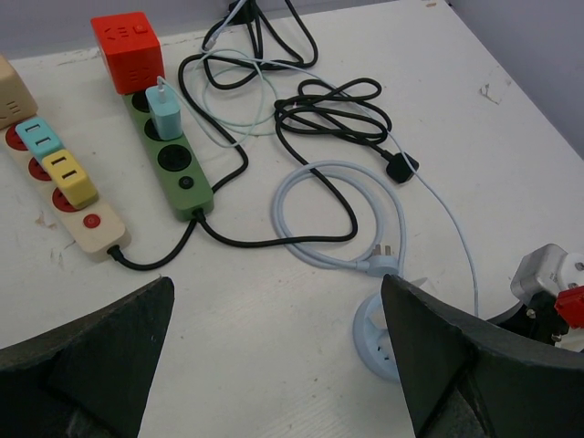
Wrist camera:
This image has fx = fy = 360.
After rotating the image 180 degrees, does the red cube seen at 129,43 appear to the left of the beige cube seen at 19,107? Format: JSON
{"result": "yes"}
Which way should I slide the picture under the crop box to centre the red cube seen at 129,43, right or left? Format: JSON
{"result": "right"}
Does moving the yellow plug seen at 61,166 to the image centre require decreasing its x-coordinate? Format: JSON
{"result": "no"}
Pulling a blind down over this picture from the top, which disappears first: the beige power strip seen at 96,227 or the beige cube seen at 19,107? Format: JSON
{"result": "the beige cube"}
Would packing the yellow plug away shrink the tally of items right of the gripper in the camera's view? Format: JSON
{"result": "no"}
